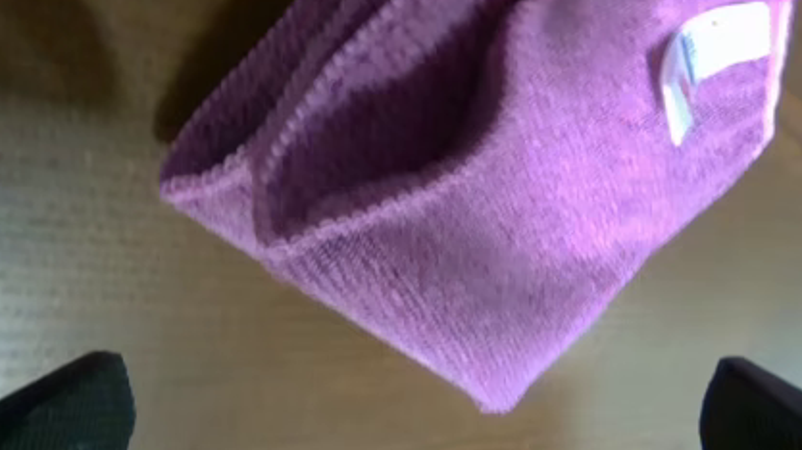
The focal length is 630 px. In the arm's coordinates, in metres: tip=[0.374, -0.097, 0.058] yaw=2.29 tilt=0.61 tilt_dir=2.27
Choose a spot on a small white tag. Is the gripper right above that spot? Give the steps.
Small white tag: at (724, 39)
Going straight down, the gripper lands at: (314, 284)
Offset right in the image ≈ 0.106 m
Offset up in the image ≈ 0.033 m
Image right, in the arm's axes = (cos(yaw), sin(yaw)) = (cos(2.29), sin(2.29)) = (-0.659, 0.752)
Image up, in the arm's axes = (-sin(yaw), cos(yaw)) = (-0.752, -0.659)
Move = offset right * image right + offset up * image up = 0.106 * (-0.659, 0.752) + 0.033 * (-0.752, -0.659) = (-0.095, 0.058) m
Goal = tip + move = (0.374, -0.097) + (-0.095, 0.058) = (0.279, -0.039) m
Distance to move = sqrt((-0.095)^2 + 0.058^2) = 0.111 m
Lined up (within 0.02 m)? 0.111 >= 0.02, so no
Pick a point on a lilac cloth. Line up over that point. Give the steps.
Lilac cloth: at (429, 156)
Going straight down, the gripper lands at: (314, 284)
Offset right in the image ≈ 0.026 m
Offset up in the image ≈ 0.019 m
Image right, in the arm's axes = (cos(yaw), sin(yaw)) = (cos(2.29), sin(2.29)) = (-0.659, 0.752)
Image up, in the arm's axes = (-sin(yaw), cos(yaw)) = (-0.752, -0.659)
Move = offset right * image right + offset up * image up = 0.026 * (-0.659, 0.752) + 0.019 * (-0.752, -0.659) = (-0.031, 0.007) m
Goal = tip + move = (0.374, -0.097) + (-0.031, 0.007) = (0.343, -0.090) m
Distance to move = sqrt((-0.031)^2 + 0.007^2) = 0.032 m
Already lined up (within 0.02 m)? 0.032 >= 0.02, so no
